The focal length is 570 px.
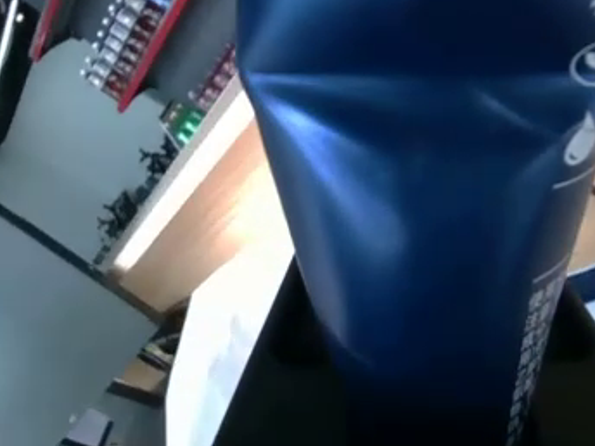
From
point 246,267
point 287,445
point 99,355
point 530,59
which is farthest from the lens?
point 99,355

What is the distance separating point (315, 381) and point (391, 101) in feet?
0.148

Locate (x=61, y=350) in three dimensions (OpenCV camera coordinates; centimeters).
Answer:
(-27.8, 15.2, 71.9)

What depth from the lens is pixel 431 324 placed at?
0.059 m

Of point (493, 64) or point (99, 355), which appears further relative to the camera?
point (99, 355)

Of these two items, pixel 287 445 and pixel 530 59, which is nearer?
pixel 530 59

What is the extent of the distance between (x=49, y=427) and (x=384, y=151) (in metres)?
0.873

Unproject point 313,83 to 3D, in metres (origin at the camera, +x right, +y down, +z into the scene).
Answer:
(0.002, -0.012, 0.050)

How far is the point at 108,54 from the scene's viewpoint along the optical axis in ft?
8.839

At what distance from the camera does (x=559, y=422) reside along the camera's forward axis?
69 millimetres

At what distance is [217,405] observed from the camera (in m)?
0.457

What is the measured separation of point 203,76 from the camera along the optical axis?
2781 mm

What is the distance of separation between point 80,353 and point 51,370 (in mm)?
58

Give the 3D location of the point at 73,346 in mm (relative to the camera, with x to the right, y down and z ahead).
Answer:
(-261, 146, 711)

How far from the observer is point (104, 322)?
67.8 centimetres

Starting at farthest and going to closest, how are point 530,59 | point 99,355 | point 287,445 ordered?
point 99,355, point 287,445, point 530,59

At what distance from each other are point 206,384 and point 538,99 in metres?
0.448

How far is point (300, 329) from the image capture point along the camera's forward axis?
8.7cm

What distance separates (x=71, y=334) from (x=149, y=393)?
18.2 centimetres

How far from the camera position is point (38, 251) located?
636mm

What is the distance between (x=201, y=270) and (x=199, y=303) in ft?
0.950

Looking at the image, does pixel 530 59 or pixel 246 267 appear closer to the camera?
pixel 530 59

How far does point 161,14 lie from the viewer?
100.74 inches
